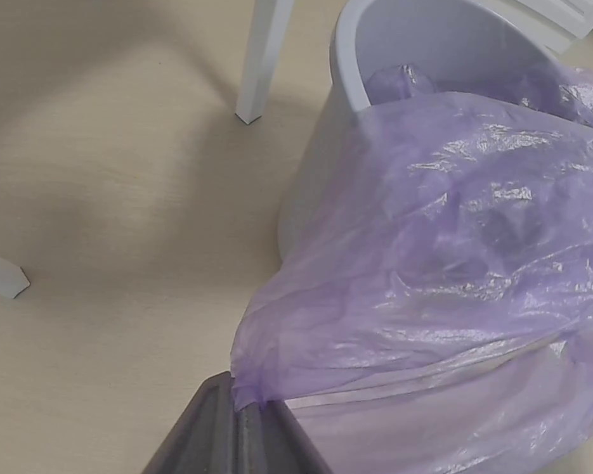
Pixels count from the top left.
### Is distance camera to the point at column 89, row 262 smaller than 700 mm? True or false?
True.

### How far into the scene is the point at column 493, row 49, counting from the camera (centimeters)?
22.3 cm.

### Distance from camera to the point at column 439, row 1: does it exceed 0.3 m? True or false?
False.

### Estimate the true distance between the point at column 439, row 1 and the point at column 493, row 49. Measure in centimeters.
6.4 cm.

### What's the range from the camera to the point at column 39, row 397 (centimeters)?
23.7 cm.

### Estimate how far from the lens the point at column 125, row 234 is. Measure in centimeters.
30.9 cm.

